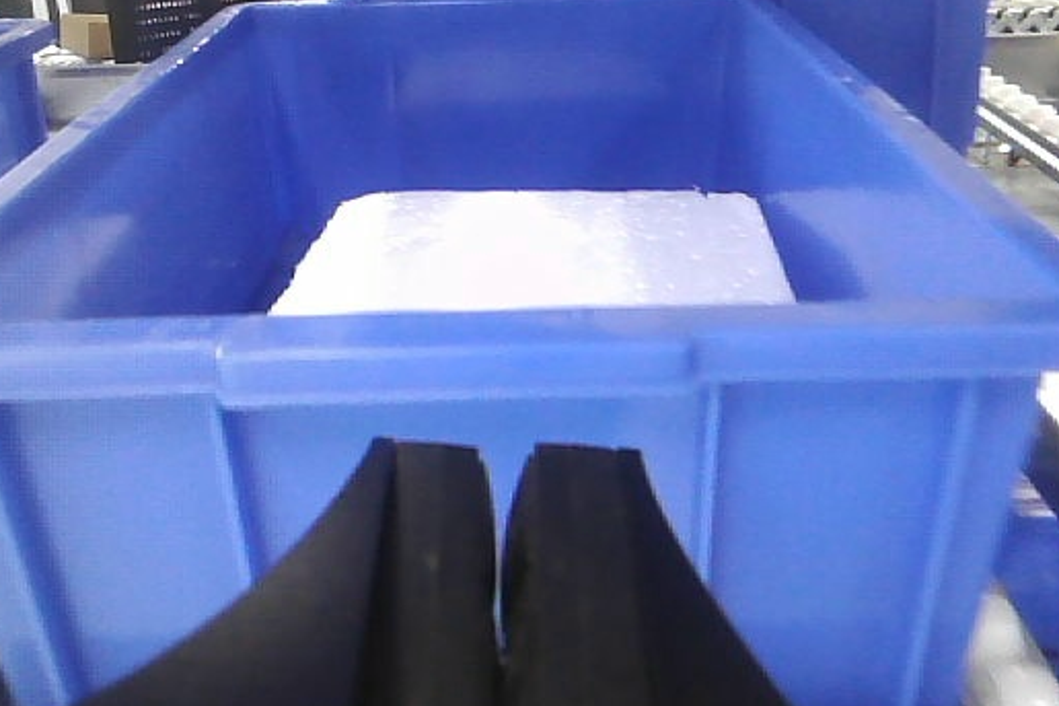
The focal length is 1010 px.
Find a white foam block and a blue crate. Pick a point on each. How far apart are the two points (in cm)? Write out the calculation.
White foam block: pixel (397, 252), depth ≈ 53.1 cm
Blue crate: pixel (132, 439), depth ≈ 28.2 cm
Difference in the image plane ≈ 8.2 cm
Depth difference = 53.1 − 28.2 = 24.9 cm
Straight-line distance = √(difference in the image plane² + depth difference²) = √(8.2² + 24.9²) = 26.2 cm
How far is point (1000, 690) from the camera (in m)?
0.36
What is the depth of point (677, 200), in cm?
57.7
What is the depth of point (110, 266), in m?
0.43
